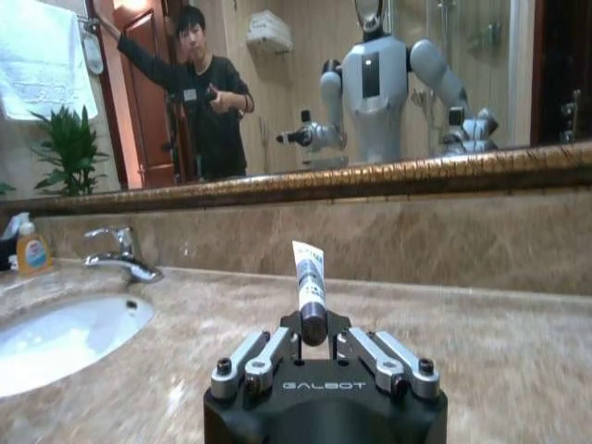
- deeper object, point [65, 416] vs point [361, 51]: point [361, 51]
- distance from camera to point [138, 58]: 177 centimeters
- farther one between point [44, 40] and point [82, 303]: point [44, 40]
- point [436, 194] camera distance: 52 centimeters
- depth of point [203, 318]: 58 centimeters
